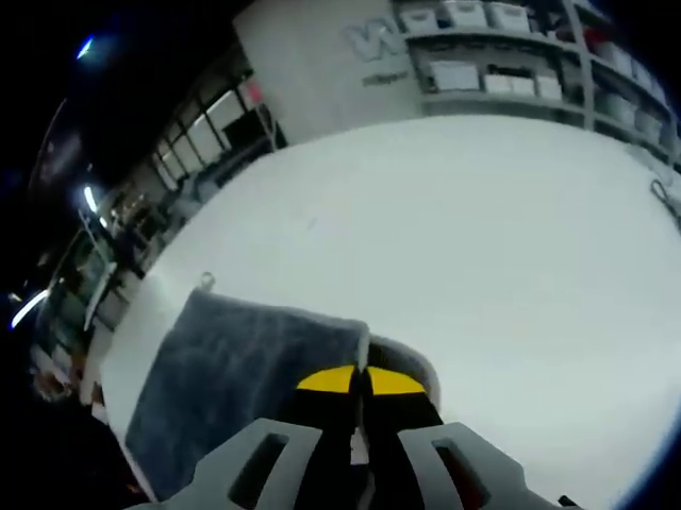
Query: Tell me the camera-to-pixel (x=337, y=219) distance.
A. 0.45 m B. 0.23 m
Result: B.
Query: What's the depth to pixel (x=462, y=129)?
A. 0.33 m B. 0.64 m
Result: A.
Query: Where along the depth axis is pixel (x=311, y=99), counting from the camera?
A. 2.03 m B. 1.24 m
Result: A.
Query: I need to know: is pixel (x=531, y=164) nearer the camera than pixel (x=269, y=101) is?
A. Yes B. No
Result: A.
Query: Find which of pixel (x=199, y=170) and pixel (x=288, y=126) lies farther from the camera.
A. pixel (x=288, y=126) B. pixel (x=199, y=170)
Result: A.
